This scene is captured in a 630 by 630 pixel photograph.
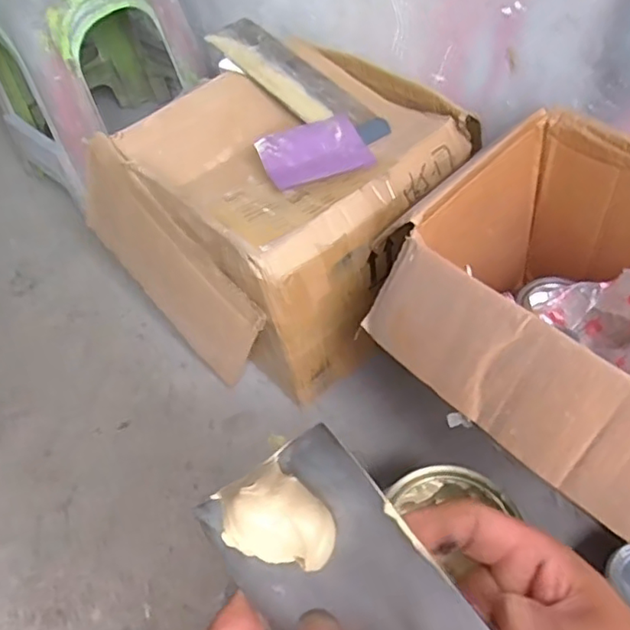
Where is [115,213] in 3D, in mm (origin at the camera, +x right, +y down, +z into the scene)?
(-317, -160, 948)

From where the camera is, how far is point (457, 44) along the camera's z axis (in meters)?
0.88

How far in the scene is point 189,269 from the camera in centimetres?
84.7

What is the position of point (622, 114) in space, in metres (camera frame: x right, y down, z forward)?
(0.387, -0.252, 0.752)

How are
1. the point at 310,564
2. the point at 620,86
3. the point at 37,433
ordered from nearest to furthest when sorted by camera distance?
the point at 310,564 < the point at 620,86 < the point at 37,433

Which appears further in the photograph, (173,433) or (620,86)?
(173,433)

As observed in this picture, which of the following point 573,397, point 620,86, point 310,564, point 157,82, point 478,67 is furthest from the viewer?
point 157,82

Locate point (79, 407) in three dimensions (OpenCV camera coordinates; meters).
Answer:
(-0.388, 0.153, 0.984)

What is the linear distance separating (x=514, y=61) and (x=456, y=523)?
74.6cm

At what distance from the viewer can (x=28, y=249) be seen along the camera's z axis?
4.222ft

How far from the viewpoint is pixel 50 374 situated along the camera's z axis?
1035 mm

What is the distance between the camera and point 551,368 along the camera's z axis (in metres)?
0.56

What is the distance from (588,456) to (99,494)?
2.186ft

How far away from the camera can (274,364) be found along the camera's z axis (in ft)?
2.96

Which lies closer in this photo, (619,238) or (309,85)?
(619,238)

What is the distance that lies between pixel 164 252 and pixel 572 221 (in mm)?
584

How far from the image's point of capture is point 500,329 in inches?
23.25

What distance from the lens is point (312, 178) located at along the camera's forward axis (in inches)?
32.16

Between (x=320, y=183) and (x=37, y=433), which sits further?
(x=37, y=433)

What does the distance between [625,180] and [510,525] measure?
2.002 ft

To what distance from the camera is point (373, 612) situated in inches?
8.76

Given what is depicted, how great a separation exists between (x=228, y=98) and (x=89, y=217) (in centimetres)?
31.9

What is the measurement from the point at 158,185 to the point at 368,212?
28.0cm
